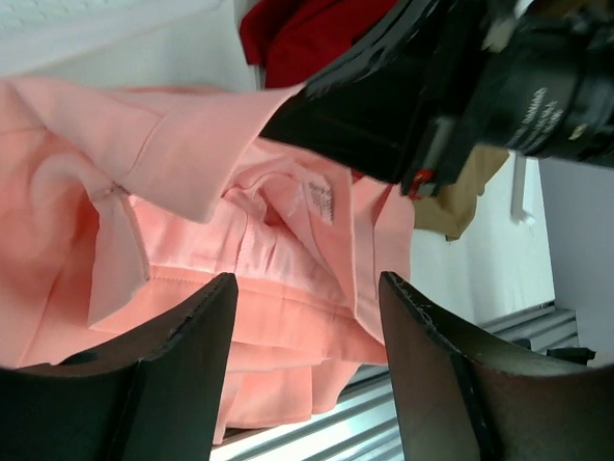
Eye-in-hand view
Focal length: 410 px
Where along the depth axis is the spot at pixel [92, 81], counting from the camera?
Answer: around 0.309 m
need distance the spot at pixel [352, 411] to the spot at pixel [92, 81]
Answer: around 0.390 m
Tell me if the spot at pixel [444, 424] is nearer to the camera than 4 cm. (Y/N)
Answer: N
